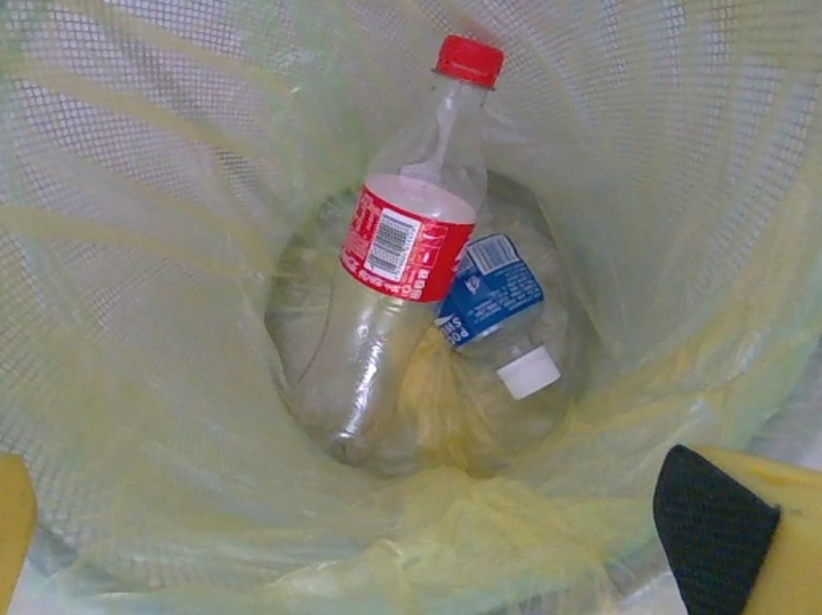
the red-capped bottle at [425, 186] approach-axis distance ahead of gripper: 219mm.
the red-capped bottle at [425, 186] lateral offset from the jaws: Right by 42mm.
